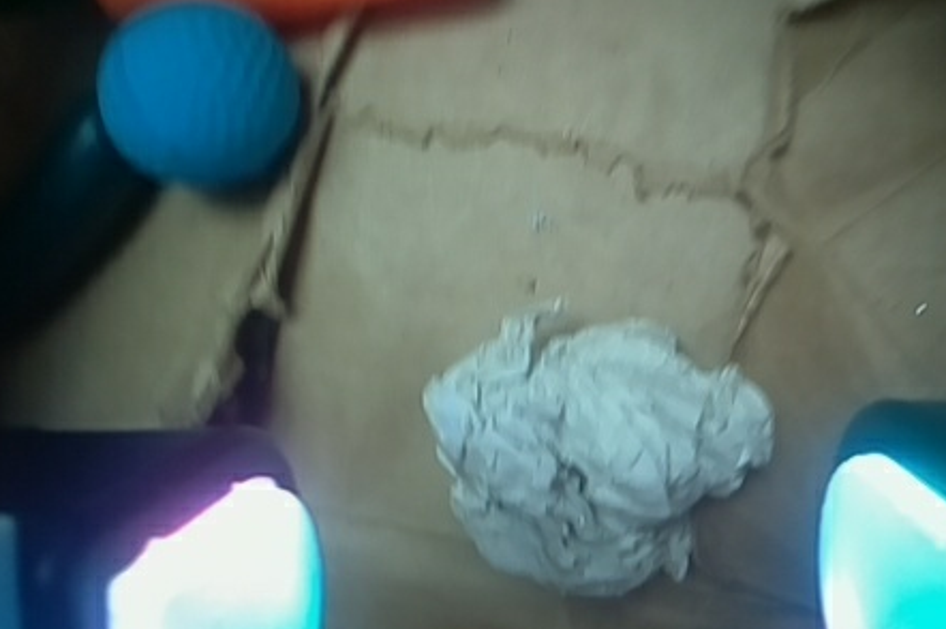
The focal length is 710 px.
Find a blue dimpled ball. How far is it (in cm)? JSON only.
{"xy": [200, 93], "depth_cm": 13.4}
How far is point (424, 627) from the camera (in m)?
0.15
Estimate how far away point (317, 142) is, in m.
0.16
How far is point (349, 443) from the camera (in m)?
0.16
